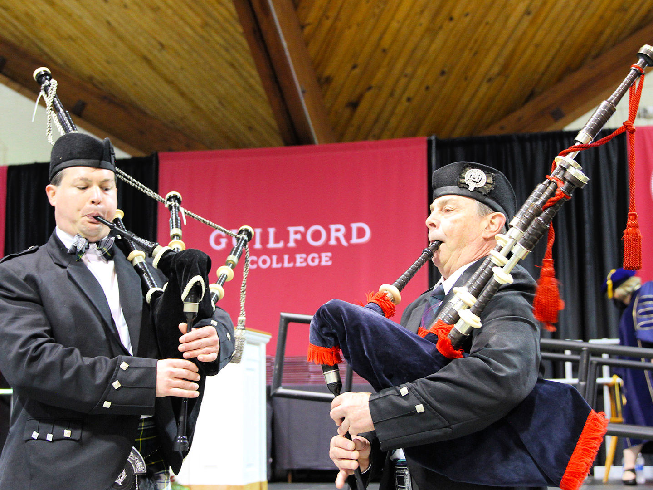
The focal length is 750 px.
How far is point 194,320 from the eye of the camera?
1.54m

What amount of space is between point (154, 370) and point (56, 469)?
0.85ft

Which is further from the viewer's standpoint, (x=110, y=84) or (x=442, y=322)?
(x=110, y=84)

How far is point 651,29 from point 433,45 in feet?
6.13

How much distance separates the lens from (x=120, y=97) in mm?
7113

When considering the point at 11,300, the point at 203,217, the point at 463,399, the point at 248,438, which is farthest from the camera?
the point at 203,217

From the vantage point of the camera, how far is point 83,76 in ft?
23.0

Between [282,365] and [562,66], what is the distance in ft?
14.8

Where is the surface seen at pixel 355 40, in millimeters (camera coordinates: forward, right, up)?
(6146, 240, 1674)

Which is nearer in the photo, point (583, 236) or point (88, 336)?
point (88, 336)

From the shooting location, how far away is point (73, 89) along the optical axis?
23.0 feet

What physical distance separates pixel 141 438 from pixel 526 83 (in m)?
5.81

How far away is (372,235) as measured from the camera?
243 inches

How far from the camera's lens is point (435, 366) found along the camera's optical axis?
130 cm

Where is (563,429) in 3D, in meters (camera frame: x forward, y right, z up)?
(1.25, 0.40, -0.31)

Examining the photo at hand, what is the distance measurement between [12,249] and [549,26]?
16.6 ft

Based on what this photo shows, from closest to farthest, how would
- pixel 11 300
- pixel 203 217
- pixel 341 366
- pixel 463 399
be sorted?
pixel 463 399, pixel 11 300, pixel 341 366, pixel 203 217

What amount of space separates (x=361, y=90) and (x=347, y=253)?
151cm

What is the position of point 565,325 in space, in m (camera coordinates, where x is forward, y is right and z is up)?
(5.98, 1.90, -0.64)

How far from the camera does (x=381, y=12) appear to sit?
5.92 metres

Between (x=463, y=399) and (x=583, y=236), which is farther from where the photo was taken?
(x=583, y=236)

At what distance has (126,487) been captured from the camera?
60.6 inches

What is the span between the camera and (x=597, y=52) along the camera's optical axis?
6.50 m
